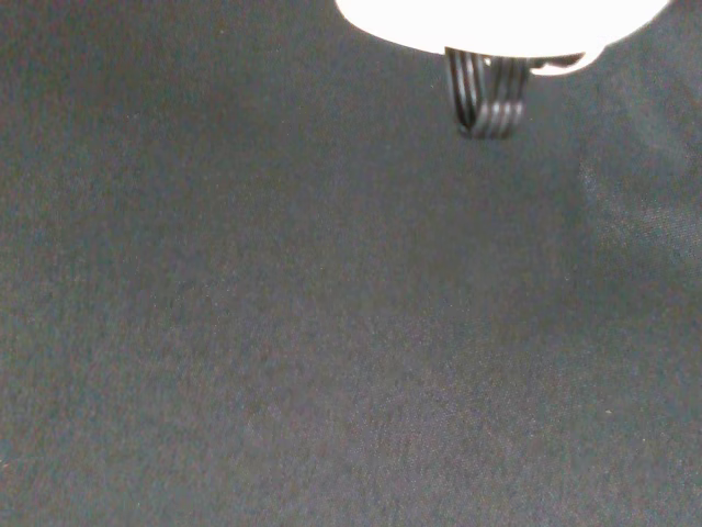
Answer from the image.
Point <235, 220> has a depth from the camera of 221 mm.
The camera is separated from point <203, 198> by 221 mm.
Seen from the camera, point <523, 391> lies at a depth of 222 mm.
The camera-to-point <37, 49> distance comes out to 219 mm.
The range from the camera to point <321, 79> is 216 mm.
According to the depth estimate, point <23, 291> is 226 mm from the camera.
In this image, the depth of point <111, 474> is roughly 229 mm.
